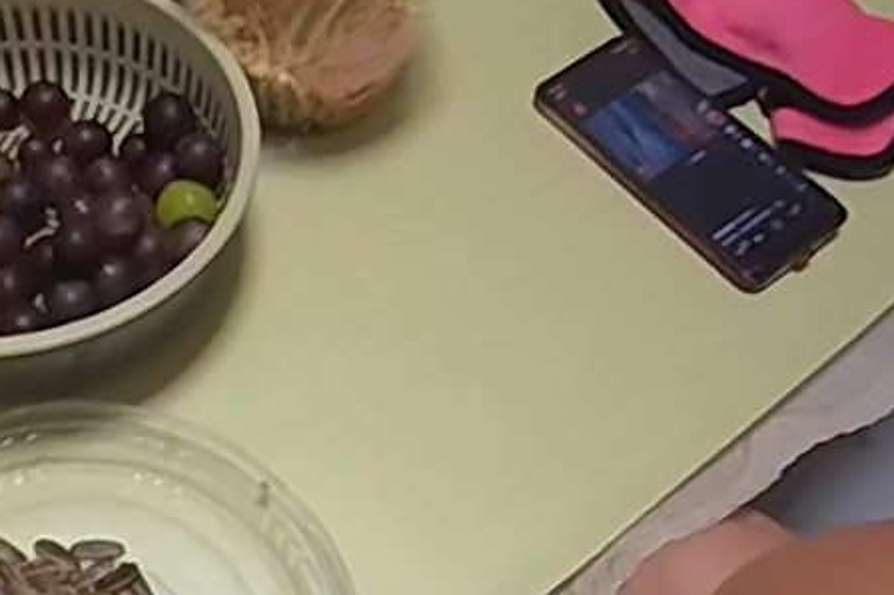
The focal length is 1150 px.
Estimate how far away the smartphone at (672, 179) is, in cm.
61.5
